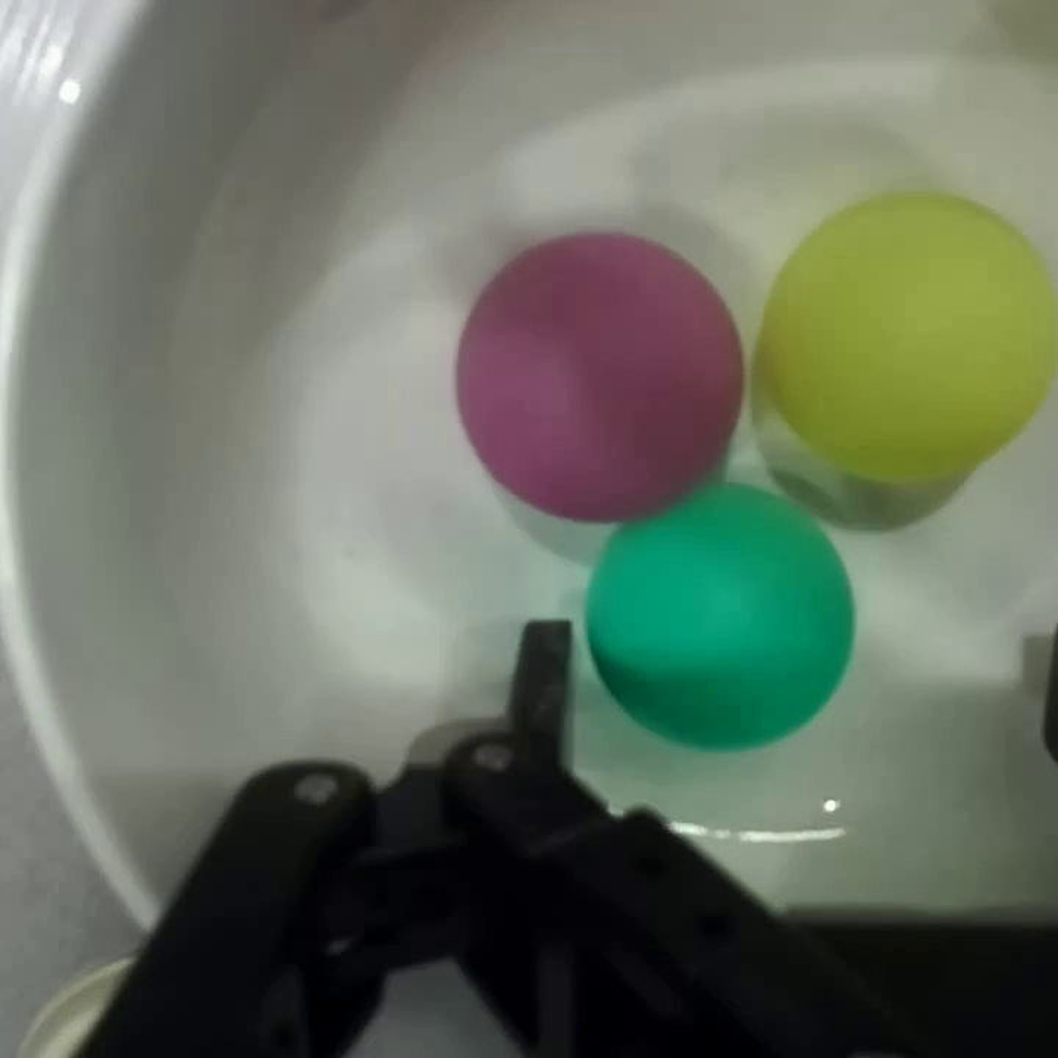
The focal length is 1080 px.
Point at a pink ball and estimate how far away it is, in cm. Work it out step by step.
Pixel: (601, 376)
Edge pixels: (598, 232), (598, 522)
Size in the image = 522 - 232 = 290 px
Real size ≈ 3.8 cm
Distance = focal length * real size / size in the image = 1080 * 3.8 / 290 = 14.2 cm
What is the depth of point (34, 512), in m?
0.102
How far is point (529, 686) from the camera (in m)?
0.138
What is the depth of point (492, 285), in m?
0.144
